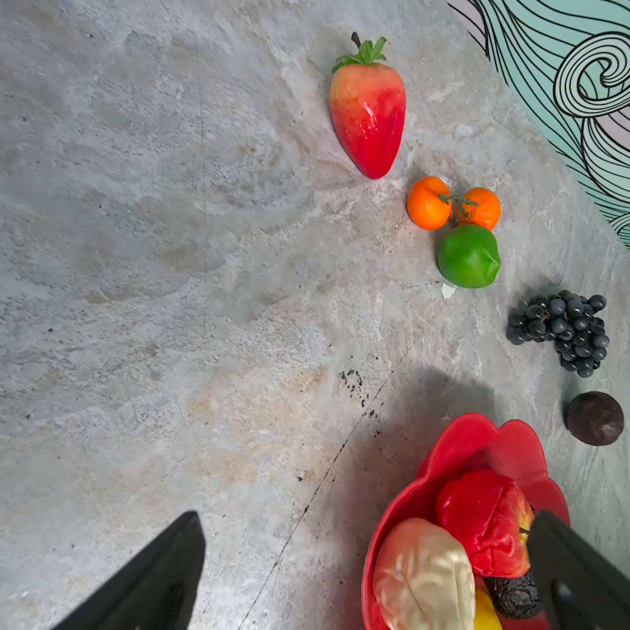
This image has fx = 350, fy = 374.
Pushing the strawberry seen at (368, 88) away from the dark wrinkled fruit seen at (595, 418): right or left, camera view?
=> Left.
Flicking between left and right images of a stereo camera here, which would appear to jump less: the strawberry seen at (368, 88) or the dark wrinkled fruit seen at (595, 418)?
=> The dark wrinkled fruit.
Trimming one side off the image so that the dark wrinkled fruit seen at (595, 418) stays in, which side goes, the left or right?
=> Left.
